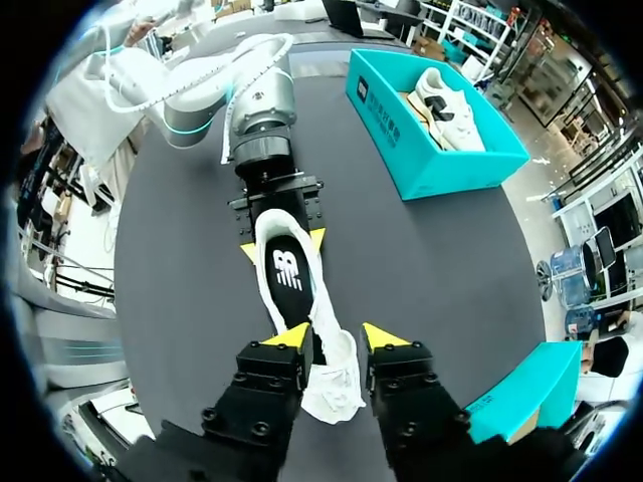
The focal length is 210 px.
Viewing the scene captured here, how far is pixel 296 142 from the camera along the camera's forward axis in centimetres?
39.3

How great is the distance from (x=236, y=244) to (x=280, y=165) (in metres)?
0.171

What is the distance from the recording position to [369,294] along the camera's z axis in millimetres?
316

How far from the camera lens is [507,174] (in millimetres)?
344

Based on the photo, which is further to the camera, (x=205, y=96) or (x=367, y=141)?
(x=367, y=141)

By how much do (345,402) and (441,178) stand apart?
35.9 cm

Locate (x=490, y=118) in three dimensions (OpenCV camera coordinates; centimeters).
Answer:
(37.0, -31.0, 33.7)

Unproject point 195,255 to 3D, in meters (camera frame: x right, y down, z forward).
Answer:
(-0.249, 0.015, 0.310)

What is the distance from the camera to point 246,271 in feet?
1.021

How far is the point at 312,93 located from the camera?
1.485 feet

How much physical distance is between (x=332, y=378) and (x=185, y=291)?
28.0 cm

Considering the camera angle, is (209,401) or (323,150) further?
(323,150)

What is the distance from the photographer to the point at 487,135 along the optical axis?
36.6 cm

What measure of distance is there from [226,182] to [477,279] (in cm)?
51.9

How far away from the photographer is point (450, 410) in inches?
1.87

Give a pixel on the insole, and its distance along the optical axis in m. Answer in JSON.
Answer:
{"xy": [288, 272], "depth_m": 0.277}

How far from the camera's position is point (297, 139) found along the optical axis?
39.6 cm

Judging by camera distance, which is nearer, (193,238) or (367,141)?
(193,238)
